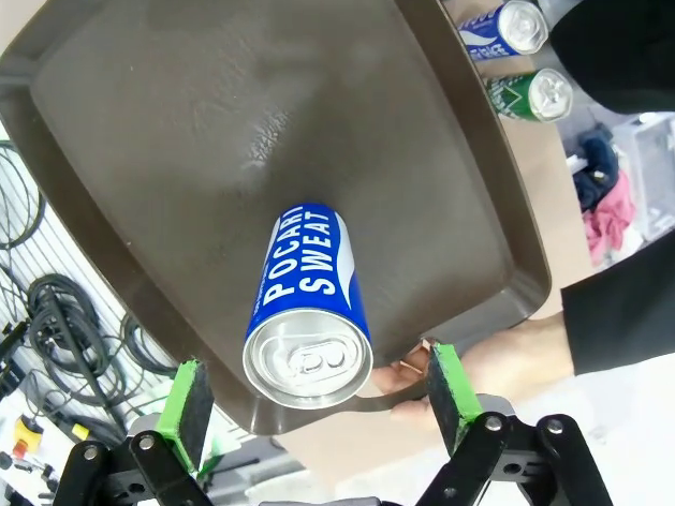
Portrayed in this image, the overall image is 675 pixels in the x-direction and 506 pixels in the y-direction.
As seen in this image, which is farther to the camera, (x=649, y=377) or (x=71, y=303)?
(x=649, y=377)

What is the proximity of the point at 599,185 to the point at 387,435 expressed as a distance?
1.210 m

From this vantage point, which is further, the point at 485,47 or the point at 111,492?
the point at 485,47

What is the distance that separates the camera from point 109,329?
0.684 metres

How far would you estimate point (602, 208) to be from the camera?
1.272 metres

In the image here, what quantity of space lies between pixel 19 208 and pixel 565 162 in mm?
928

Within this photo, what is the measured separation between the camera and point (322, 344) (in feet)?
0.472

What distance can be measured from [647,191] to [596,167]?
18.25 inches

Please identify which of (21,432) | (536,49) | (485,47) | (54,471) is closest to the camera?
(536,49)

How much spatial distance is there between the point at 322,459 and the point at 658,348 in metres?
0.592

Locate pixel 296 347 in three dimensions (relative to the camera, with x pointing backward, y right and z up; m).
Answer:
(-0.143, -0.015, -0.036)

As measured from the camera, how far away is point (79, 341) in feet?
2.183

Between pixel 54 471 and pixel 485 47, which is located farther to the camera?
pixel 54 471

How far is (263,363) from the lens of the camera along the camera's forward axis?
142mm

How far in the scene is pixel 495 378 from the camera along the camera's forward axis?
10.81 inches

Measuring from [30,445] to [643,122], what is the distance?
239.7cm

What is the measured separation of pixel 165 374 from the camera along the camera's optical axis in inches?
28.11

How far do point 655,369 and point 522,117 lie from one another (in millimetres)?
1689

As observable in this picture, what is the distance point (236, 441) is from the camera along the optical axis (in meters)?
0.812

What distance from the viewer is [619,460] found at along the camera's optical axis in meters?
1.066

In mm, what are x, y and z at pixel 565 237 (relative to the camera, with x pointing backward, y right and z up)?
(-501, 331, 24)

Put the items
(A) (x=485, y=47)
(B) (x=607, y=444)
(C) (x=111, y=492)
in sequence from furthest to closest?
(B) (x=607, y=444), (A) (x=485, y=47), (C) (x=111, y=492)

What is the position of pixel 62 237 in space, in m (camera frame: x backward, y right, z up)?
(-0.606, -0.516, 0.032)
